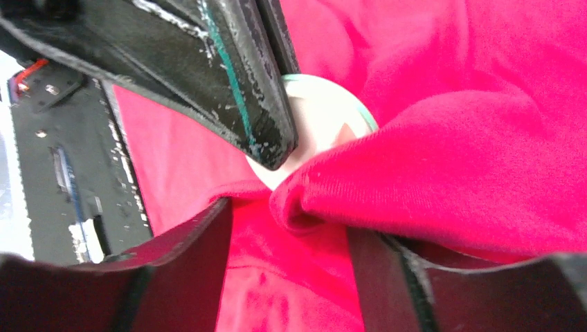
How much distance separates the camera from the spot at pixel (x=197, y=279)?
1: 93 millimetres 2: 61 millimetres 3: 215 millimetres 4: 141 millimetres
1
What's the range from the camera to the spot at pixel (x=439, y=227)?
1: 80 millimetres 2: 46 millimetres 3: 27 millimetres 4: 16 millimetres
1
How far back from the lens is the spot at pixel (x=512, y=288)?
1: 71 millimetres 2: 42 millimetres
2
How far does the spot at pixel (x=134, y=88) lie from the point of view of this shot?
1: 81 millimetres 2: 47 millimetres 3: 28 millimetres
1
